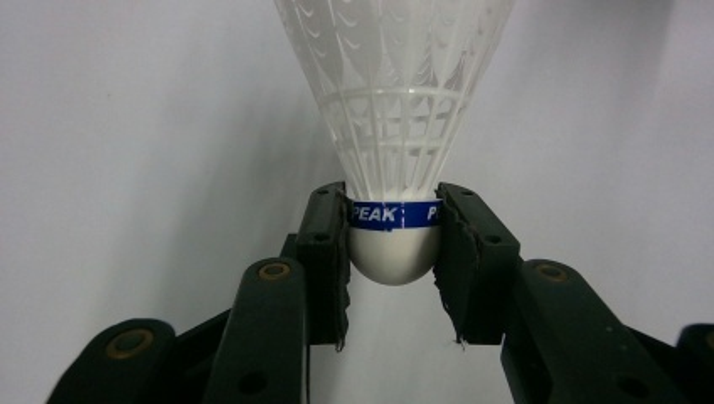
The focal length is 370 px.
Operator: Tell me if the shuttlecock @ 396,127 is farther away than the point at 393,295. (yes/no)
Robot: No
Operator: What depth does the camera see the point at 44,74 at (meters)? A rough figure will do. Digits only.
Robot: 0.18
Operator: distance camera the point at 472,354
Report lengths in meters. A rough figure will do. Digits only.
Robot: 0.17
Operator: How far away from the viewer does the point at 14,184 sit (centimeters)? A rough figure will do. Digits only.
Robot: 17
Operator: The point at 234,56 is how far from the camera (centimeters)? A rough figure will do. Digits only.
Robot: 18
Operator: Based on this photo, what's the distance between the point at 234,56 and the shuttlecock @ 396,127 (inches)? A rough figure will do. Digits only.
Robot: 6
